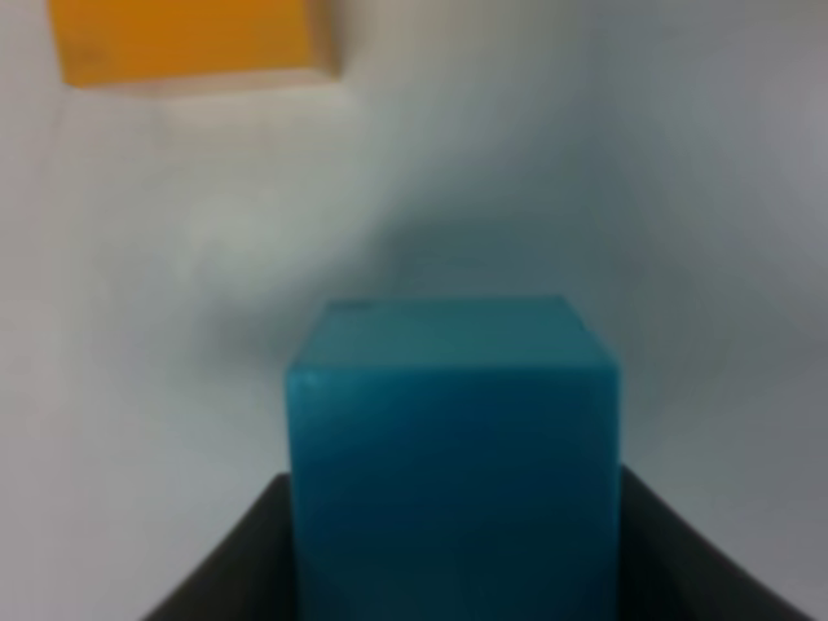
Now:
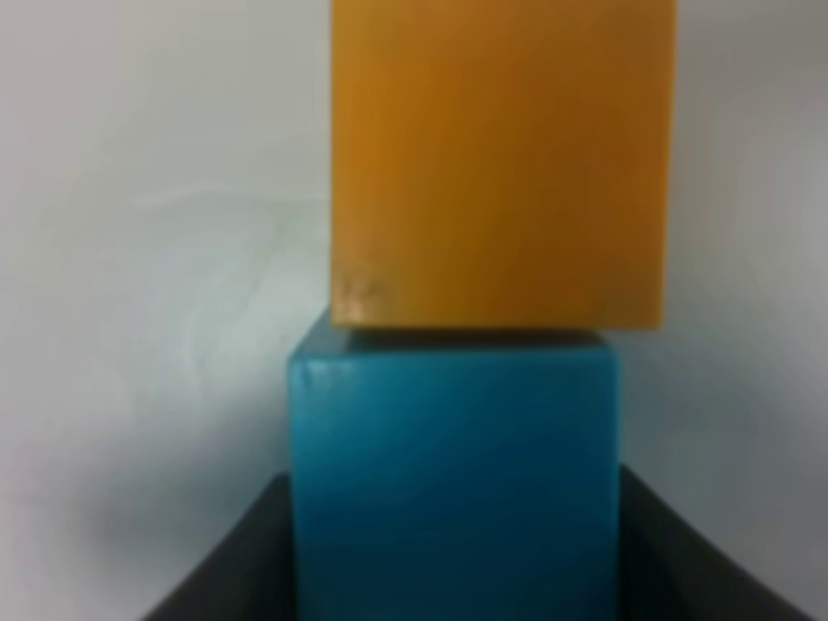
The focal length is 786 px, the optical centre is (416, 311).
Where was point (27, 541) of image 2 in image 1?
out of view
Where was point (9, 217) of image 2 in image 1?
out of view
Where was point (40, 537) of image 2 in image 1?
out of view
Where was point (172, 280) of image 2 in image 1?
out of view
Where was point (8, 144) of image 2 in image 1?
out of view
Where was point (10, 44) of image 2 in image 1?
out of view
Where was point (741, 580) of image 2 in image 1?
on the gripper
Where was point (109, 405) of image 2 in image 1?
out of view
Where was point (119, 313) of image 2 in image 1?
out of view
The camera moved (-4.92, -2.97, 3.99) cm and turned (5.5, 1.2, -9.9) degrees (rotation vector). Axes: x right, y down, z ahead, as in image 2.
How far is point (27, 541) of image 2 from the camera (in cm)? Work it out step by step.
Match in image 1: out of view, so can't triangulate
Depth by eye ≈ 12.9 cm
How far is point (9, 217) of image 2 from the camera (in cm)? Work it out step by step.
Match in image 1: out of view, so can't triangulate
Depth by eye ≈ 12.5 cm
